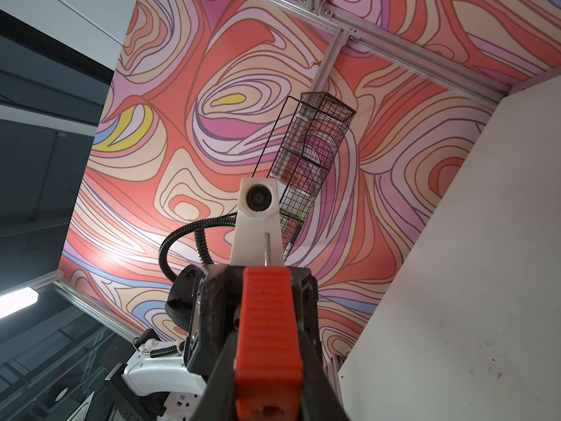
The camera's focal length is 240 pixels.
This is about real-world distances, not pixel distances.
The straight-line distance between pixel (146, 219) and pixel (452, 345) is 771 mm.
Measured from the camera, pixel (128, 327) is 753 mm away.
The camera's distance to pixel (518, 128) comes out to 452 mm.
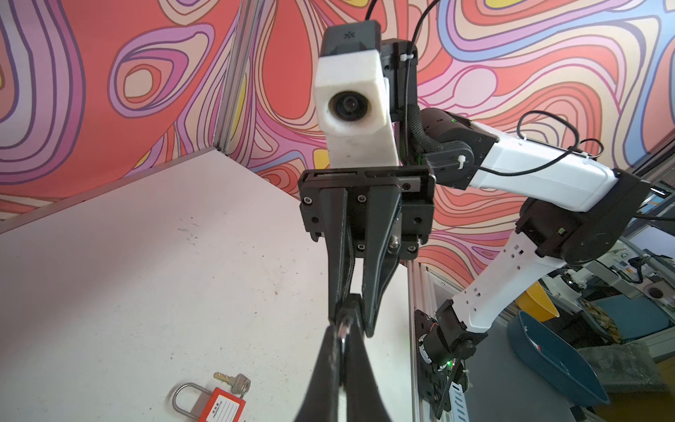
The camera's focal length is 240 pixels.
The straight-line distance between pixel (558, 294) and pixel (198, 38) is 1611 mm.
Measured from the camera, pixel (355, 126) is 128 mm away.
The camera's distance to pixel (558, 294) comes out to 1082 mm.
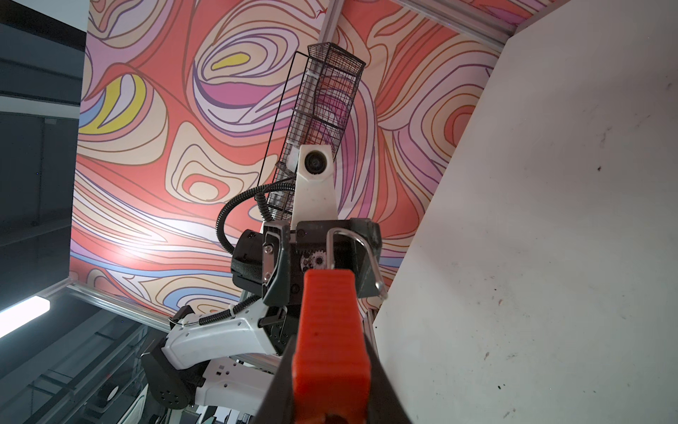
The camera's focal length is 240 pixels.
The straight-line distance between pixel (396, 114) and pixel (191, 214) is 622 mm.
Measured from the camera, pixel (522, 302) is 274 mm away.
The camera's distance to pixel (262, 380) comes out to 414 mm.
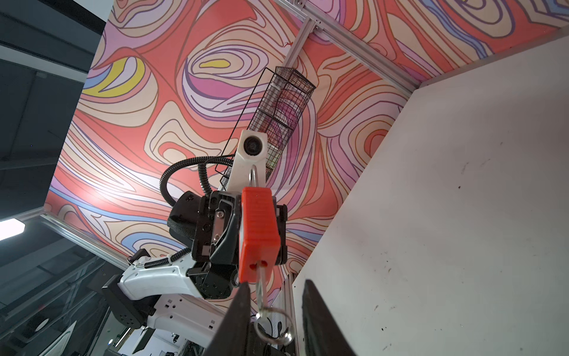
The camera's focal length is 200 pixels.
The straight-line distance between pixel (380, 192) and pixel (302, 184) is 274 mm.
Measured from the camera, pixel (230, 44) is 647 mm away.
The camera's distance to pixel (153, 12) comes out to 633 mm.
